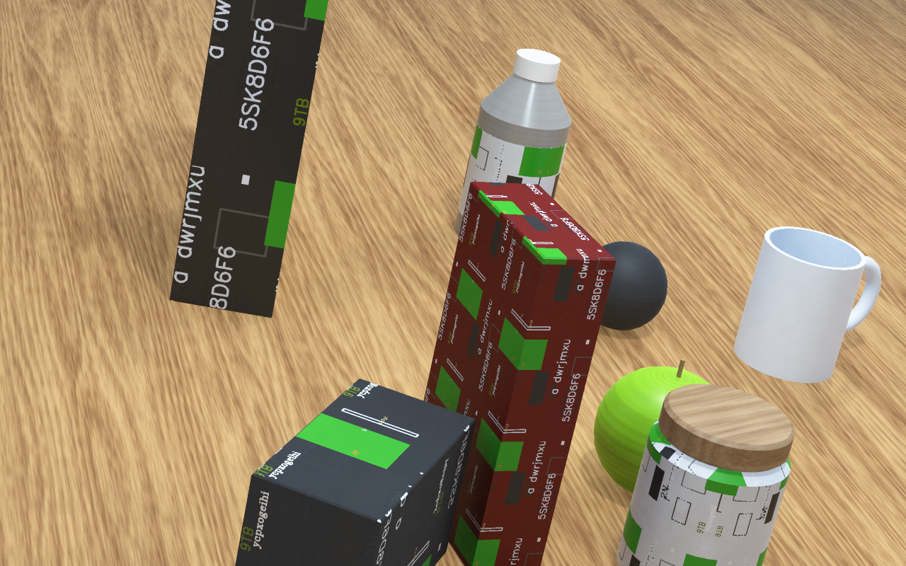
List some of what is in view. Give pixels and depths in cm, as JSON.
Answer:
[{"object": "bottle", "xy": [520, 129], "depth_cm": 134.3}, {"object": "box", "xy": [516, 362], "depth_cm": 94.4}]

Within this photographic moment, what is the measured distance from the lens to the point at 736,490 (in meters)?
0.959

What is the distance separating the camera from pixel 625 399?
3.511 feet

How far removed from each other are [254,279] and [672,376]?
0.269 meters

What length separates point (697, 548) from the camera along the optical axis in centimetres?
97.2

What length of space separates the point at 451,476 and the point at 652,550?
0.107 metres

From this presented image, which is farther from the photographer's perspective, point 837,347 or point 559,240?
point 837,347

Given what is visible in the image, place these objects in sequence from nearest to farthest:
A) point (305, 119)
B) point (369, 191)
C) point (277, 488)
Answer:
1. point (277, 488)
2. point (305, 119)
3. point (369, 191)

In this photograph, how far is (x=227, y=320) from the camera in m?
1.195

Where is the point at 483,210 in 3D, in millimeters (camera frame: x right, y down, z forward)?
(15, -35, 979)

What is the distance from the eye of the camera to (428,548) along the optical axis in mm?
963

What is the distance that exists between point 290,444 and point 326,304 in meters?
0.338

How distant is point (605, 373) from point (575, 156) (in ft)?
1.292

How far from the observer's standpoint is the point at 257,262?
1.195 meters

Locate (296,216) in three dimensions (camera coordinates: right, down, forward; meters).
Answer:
(-0.105, -0.045, 1.366)

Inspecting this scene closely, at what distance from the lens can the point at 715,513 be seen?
0.964 meters

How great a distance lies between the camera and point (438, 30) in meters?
1.846

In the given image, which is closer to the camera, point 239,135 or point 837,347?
point 239,135
